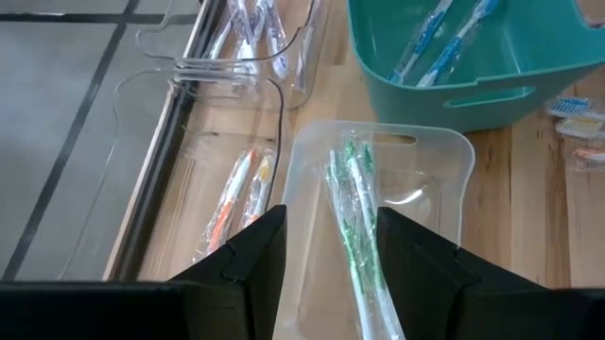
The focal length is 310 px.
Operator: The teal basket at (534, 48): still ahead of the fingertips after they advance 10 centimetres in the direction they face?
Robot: Yes.
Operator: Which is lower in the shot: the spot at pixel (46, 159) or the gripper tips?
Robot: The gripper tips.
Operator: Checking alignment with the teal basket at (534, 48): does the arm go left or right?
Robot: Right.
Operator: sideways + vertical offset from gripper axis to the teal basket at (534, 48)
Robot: Right: 21.5 centimetres, up: 6.9 centimetres.
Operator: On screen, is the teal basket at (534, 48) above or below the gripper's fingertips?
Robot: Above.
